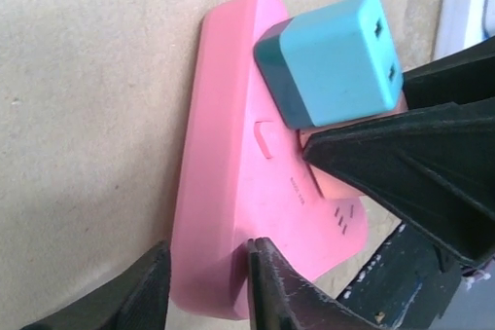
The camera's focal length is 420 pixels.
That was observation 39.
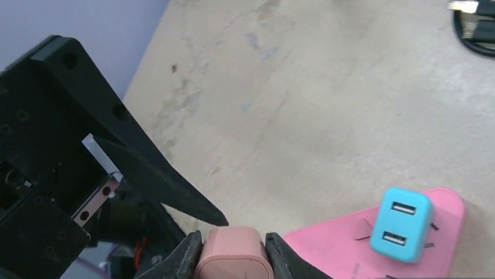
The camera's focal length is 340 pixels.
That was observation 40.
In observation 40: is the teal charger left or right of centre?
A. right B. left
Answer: A
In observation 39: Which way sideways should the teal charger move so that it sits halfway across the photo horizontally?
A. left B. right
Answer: A
